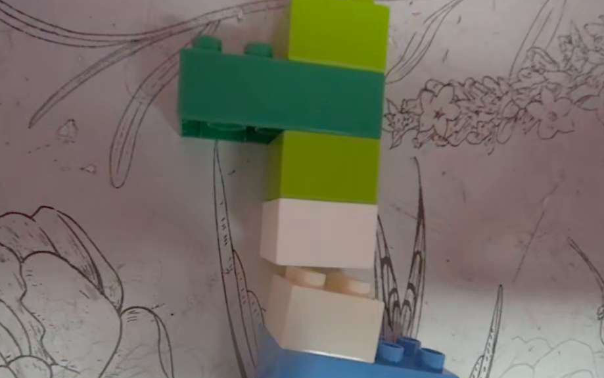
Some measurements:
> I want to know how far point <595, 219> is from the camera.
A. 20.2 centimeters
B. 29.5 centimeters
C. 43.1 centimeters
A.
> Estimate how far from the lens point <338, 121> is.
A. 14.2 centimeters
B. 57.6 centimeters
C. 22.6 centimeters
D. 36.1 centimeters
A.
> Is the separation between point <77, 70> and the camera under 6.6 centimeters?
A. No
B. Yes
A.
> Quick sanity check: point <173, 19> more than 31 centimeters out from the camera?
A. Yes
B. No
B.
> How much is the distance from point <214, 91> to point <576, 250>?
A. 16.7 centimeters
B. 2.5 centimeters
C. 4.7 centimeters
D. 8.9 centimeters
A.
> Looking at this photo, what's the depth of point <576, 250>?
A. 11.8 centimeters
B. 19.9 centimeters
B.
